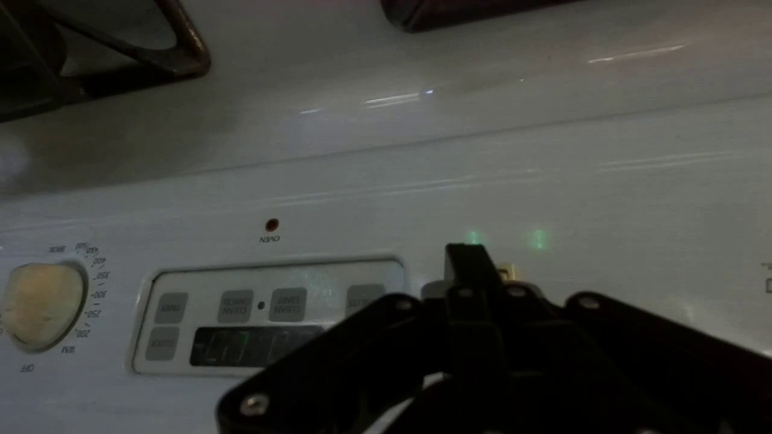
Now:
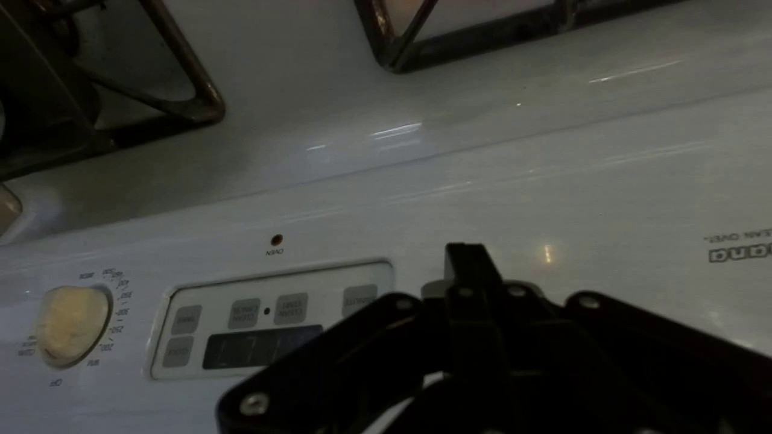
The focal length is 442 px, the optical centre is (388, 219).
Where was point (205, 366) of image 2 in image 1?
[193, 362]
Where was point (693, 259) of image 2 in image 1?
[747, 286]
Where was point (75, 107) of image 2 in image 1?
[34, 54]
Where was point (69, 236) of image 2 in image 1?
[36, 201]
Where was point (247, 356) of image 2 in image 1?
[239, 353]
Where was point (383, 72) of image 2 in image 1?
[392, 30]
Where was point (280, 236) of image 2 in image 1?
[275, 221]
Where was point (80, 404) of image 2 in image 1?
[55, 394]
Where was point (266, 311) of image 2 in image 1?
[261, 305]
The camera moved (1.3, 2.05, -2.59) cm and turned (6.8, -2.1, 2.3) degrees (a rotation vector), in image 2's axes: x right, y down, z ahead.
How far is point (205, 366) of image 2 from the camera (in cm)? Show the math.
Match in image 1: (193, 362)
Lens distortion: small
Corrected for the turn = (193, 362) rotated by (-6.8, 2.1, -2.3) degrees = (210, 428)
Parallax in y = 428 − 366 = 62 px
Pixels from centre = 428 − 219 = 209 px
Depth = (focal length × move down − pixels from centre × move ahead) / parallax = (442 × 2.05 − 209 × (-2.59)) / 62 = (906.1 − (-541.31)) / 62 = 1447.41 / 62 = 23.3 cm
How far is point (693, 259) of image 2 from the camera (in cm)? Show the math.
Match in image 1: (747, 286)
Lens distortion: small
Corrected for the turn = (747, 286) rotated by (-6.8, 2.1, -2.3) degrees = (788, 328)
Parallax in x = 788 − 693 = 95 px
Pixels from centre = 788 − 388 = 400 px
Depth = (focal length × move right − pixels from centre × move ahead) / parallax = (442 × 1.3 − 400 × (-2.59)) / 95 = (574.6 − (-1036)) / 95 = 1610.6 / 95 = 17.0 cm
